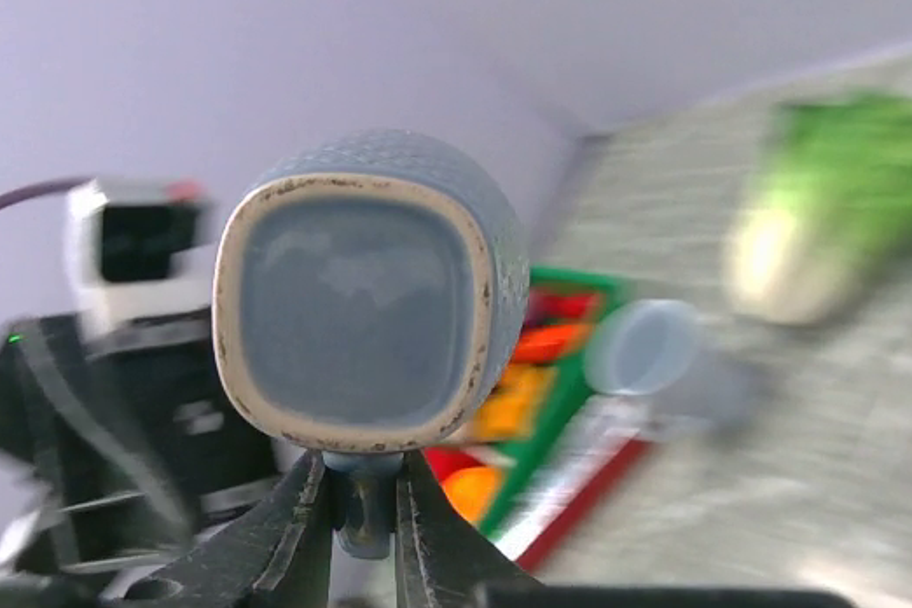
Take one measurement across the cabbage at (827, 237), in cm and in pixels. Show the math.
Real size ≈ 16.8 cm
Edge pixels: (792, 323), (886, 93)
Apparent size = √((886 − 792)² + (323 − 93)²) = 248 px
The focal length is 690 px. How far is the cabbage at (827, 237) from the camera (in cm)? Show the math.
Distance from the camera = focal length × real size ÷ apparent size = 690 × 16.8 ÷ 248 = 46.7 cm
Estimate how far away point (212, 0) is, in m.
0.757
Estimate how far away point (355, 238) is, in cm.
9.9
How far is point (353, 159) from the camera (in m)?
0.103
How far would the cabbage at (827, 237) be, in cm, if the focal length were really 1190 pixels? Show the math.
Distance from the camera = focal length × real size ÷ apparent size = 1190 × 16.8 ÷ 248 = 80.6 cm
